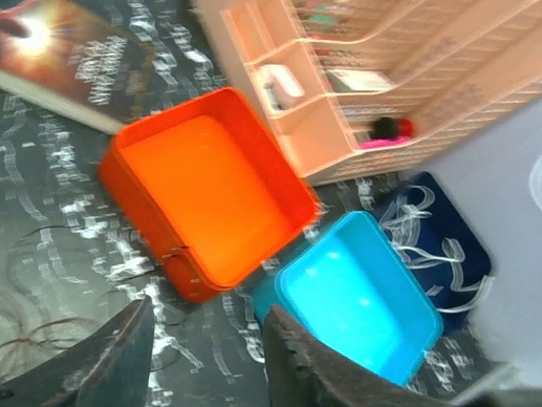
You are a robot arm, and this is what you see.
Prompt: If I rotate the picture 270 degrees clockwise, is the gripper above or below the book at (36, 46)?
Response: Above.

Prompt: Nudging the book so it sits nearer the image's vertical centre line means moving it which way, left or right?
Response: Right.

